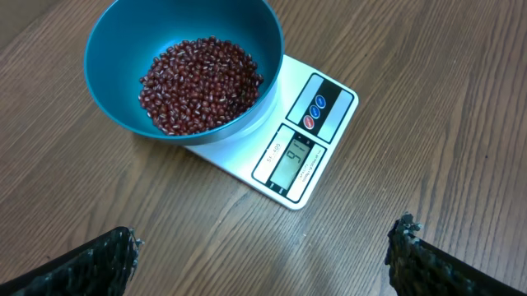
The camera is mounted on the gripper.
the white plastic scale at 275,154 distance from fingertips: 7.3 in.
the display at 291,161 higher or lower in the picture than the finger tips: Higher.
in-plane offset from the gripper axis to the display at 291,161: 1.1 in to the right and 2.4 in down.
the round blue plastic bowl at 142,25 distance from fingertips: 10.3 in.
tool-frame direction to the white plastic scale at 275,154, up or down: Down.
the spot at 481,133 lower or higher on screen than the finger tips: Higher.
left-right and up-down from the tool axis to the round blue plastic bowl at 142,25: 4.8 in to the left and 2.6 in up.
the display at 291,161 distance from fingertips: 7.3 in.
